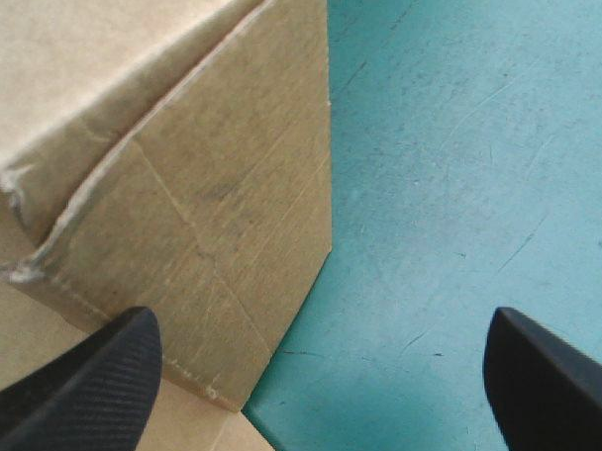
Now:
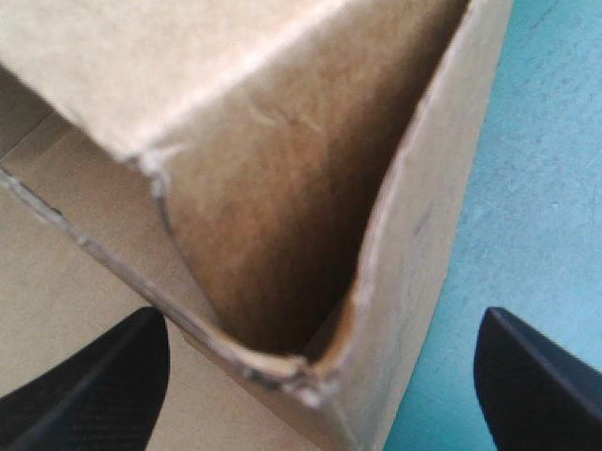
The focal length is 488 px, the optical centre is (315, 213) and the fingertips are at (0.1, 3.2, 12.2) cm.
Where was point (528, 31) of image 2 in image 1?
[388, 32]
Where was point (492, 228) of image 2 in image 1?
[367, 207]
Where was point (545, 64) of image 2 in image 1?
[403, 62]
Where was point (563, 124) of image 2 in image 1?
[420, 113]
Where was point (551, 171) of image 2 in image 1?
[412, 154]
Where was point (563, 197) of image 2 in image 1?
[423, 175]
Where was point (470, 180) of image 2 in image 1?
[347, 166]
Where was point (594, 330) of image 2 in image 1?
[452, 283]
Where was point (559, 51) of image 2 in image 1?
[414, 50]
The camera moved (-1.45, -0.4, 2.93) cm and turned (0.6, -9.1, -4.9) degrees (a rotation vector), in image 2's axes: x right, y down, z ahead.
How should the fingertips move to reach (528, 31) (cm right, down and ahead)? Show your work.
Same point in image 1: (388, 32)
Lens distortion: small
With the camera's turn undone = (388, 32) rotated by (-0.6, 9.1, 4.9) degrees = (485, 41)
Disparity in x = 485 − 528 = -43 px
Pixels from centre = 485 − 315 = 170 px
Depth = (focal length × move right − pixels from centre × move ahead) ÷ disparity = (488 × (-1.45) − 170 × 2.93) ÷ (-43) = (-707.6 − 498.1) ÷ (-43) = -1205.7 ÷ (-43) = 28.0 cm
Right of the camera ≈ 12.1 cm
Down from the camera ≈ -10.4 cm
From the fingertips = (right, down, depth) − fingertips = (12.1, -10.4, 28.0) − (0.1, 3.2, 12.2) = (12.0, -13.6, 15.8) cm
Would the fingertips close on that exact spot? no
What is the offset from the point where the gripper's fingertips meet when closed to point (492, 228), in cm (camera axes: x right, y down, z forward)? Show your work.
Same point in image 1: (367, 207)
Lens distortion: small
With the camera's turn undone = (367, 207) rotated by (-0.6, 9.1, 4.9) degrees = (447, 220)
Disparity in x = 447 − 492 = -45 px
Pixels from centre = 447 − 315 = 132 px
Depth = (focal length × move right − pixels from centre × move ahead) ÷ disparity = (488 × (-1.45) − 132 × 2.93) ÷ (-45) = (-707.6 − 386.76) ÷ (-45) = -1094.36 ÷ (-45) = 24.3 cm
Right of the camera = (x − centre x) × depth ÷ focal length = (492 − 315) × 24.3 ÷ 488 = 8.8 cm
Down from the camera = (y − centre y) × depth ÷ focal length = (228 − 213) × 24.3 ÷ 488 = 0.7 cm
From the fingertips = (right, down, depth) − fingertips = (8.8, 0.7, 24.3) − (0.1, 3.2, 12.2) = (8.7, -2.5, 12.1) cm
Would the fingertips close on that exact spot? no
